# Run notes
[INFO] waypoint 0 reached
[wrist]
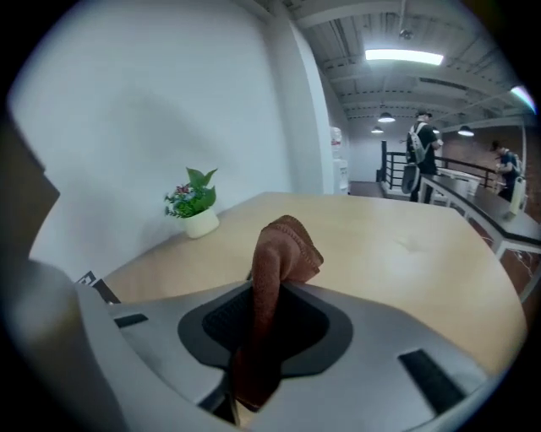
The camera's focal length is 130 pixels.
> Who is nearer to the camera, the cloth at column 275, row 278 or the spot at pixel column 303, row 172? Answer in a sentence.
The closer one is the cloth at column 275, row 278.
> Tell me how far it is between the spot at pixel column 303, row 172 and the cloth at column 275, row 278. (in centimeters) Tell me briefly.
Around 117.0 centimetres.
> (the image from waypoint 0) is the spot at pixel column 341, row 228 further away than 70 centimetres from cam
no
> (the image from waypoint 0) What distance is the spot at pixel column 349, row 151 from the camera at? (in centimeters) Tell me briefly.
Approximately 381.9 centimetres.
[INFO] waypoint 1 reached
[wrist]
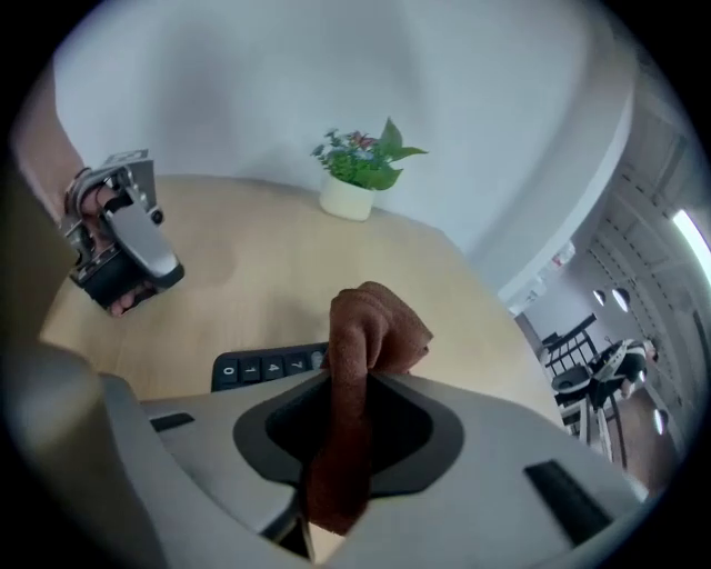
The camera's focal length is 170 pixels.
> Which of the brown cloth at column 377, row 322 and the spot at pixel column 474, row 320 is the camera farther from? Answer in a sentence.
That would be the spot at pixel column 474, row 320.
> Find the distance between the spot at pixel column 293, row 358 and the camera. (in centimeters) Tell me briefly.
Estimated at 11.3 centimetres.
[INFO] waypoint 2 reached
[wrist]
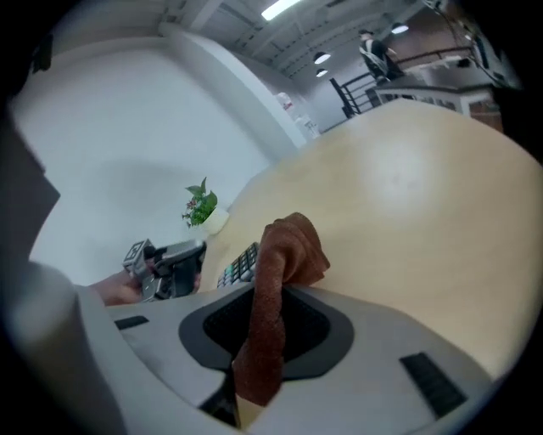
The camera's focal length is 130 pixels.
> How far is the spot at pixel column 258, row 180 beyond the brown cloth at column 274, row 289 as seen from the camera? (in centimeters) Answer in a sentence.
The spot at pixel column 258, row 180 is 61.6 centimetres farther back.
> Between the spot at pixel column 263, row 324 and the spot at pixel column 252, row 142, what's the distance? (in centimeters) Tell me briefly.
About 126.9 centimetres apart.
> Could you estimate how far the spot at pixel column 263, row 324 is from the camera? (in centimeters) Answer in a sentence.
It's roughly 7.8 centimetres from the lens.
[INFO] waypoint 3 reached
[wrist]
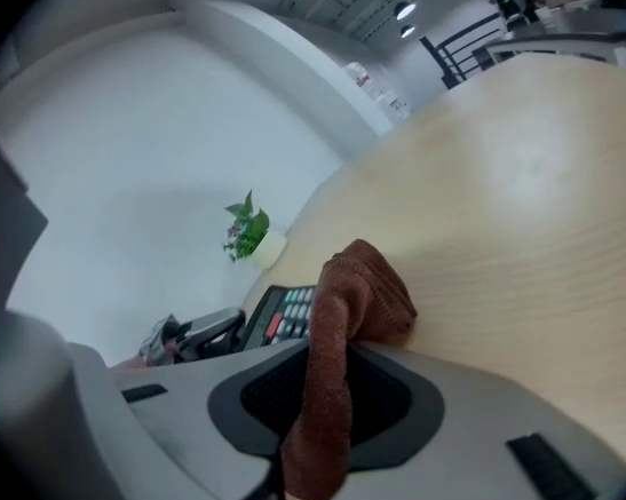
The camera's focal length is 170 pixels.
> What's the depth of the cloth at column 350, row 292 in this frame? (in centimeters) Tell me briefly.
Depth: 10.1 centimetres.
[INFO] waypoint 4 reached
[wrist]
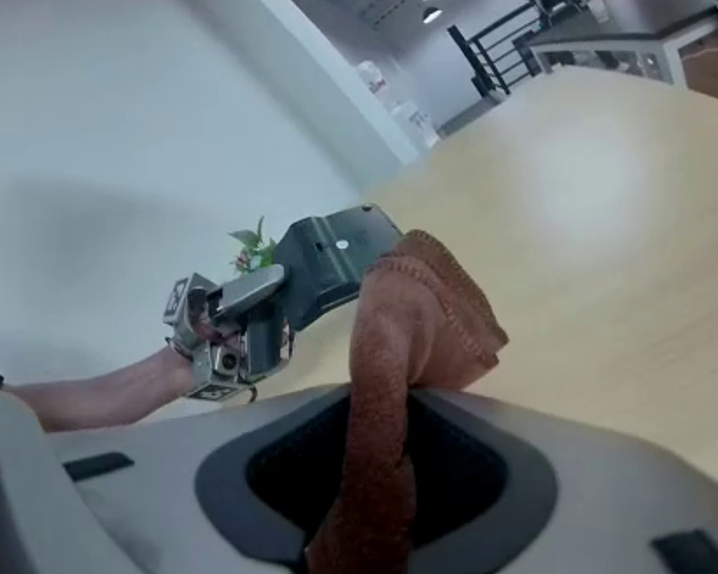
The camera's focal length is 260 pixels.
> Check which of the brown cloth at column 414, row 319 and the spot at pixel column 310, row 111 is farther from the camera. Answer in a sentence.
The spot at pixel column 310, row 111 is farther.
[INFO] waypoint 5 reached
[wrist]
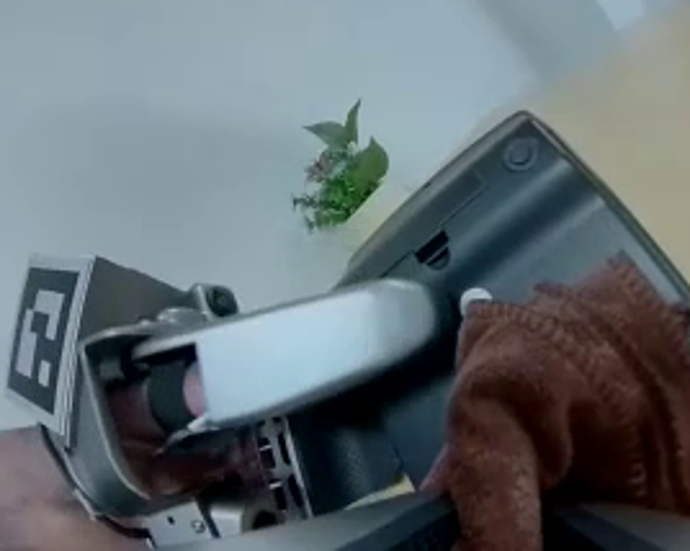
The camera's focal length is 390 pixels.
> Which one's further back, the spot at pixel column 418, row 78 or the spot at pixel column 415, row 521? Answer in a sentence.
My answer is the spot at pixel column 418, row 78.
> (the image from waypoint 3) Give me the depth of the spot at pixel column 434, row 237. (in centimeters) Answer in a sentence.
I'd estimate 13.3 centimetres.
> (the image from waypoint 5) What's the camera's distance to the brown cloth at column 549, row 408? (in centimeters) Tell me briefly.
Roughly 8.2 centimetres.
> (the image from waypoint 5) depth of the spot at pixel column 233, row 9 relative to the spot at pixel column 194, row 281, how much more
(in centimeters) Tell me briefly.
By about 10.5 centimetres.
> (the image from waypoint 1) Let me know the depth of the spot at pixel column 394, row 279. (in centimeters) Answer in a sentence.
It's 27.8 centimetres away.
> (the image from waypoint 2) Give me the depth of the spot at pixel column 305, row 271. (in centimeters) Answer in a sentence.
That's 11.0 centimetres.
